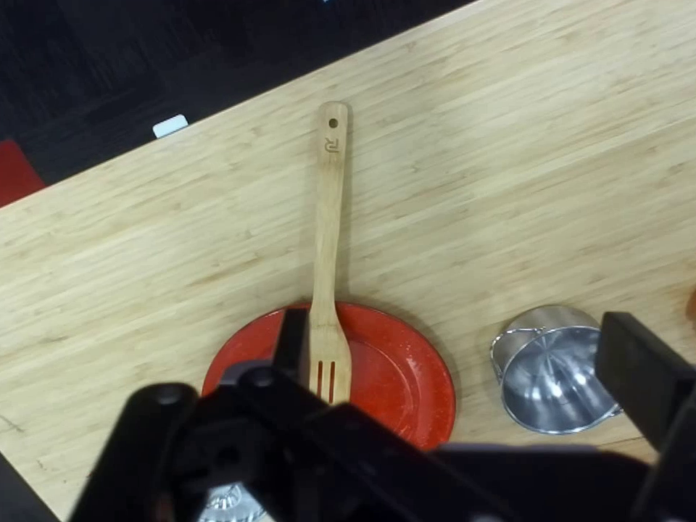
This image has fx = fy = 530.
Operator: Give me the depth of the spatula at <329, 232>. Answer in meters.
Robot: 0.474
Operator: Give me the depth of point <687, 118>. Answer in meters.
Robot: 0.448
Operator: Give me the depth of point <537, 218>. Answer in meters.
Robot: 0.486
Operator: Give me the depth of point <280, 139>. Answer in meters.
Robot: 0.458
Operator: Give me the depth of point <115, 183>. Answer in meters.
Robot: 0.470
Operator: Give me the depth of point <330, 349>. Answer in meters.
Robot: 0.500
